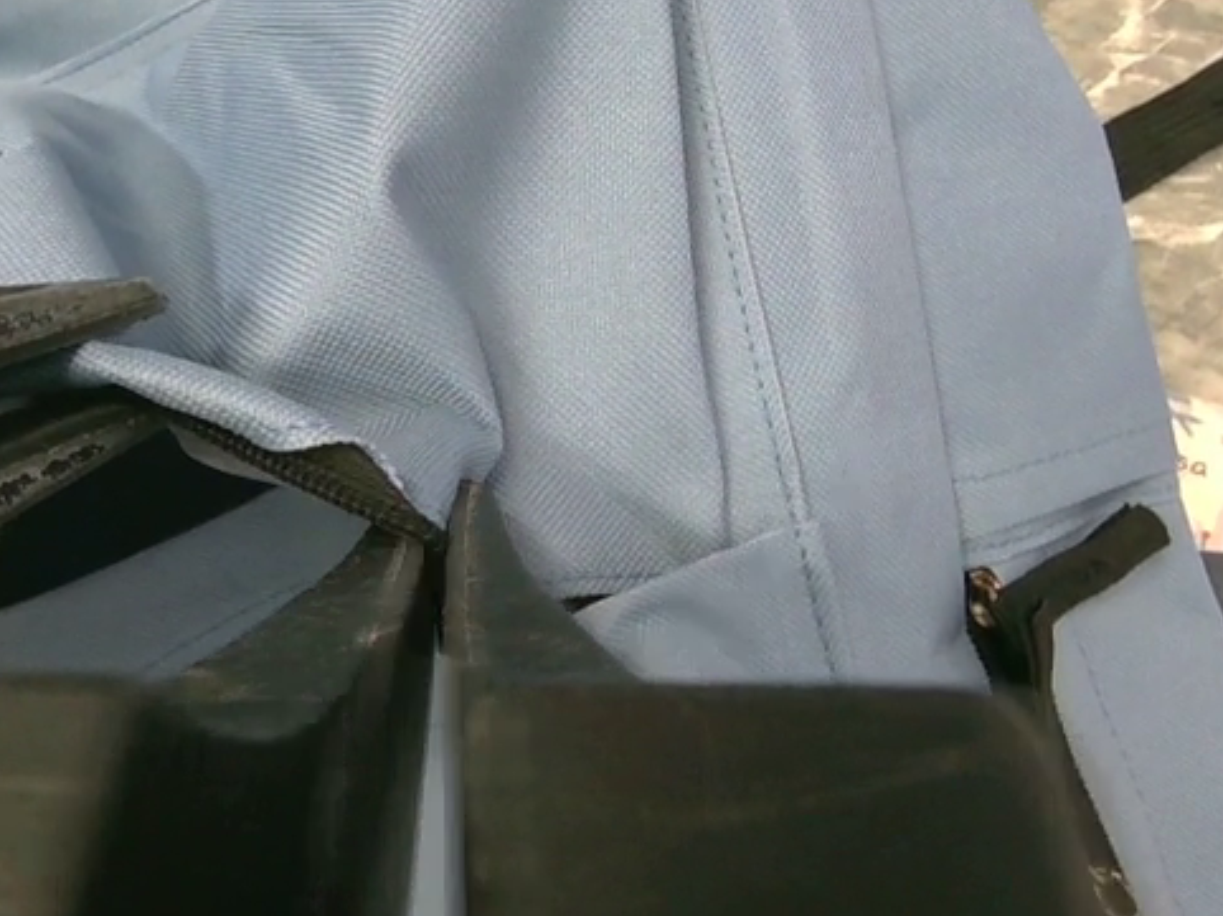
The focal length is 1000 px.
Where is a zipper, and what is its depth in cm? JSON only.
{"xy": [1013, 615], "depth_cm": 19.8}
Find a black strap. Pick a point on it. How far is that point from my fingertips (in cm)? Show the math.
Where the fingertips would meet: at (447, 506), depth: about 14.9 cm
Black strap: at (1221, 102), depth: about 31.8 cm
Ahead = object depth - fingertip depth = 31.8 - 14.9 = 16.9 cm
Right of the fingertips: about 24.3 cm
Down from the fingertips: about -10.9 cm
Total distance = sqrt(ahead^2 + right^2 + down^2) = sqrt(16.9^2 + 24.3^2 + (-10.9)^2) = 31.5 cm
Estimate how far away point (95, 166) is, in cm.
16.8
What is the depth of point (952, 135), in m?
0.188
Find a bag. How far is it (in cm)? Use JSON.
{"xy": [607, 153], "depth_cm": 16.5}
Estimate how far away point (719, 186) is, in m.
0.167
